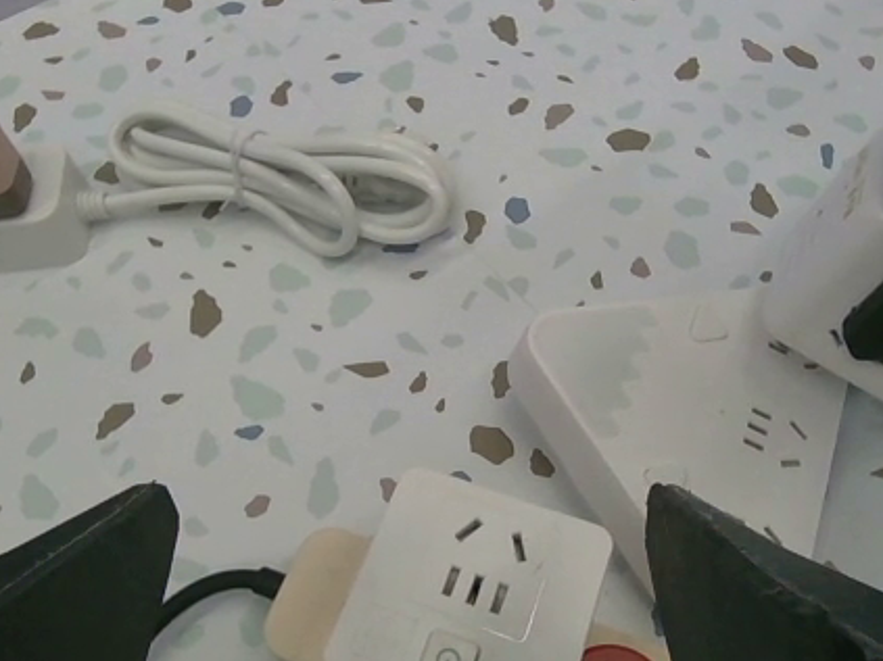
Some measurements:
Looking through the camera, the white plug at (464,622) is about 198 millimeters away.
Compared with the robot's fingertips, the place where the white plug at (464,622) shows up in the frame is lower.
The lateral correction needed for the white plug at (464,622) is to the right.
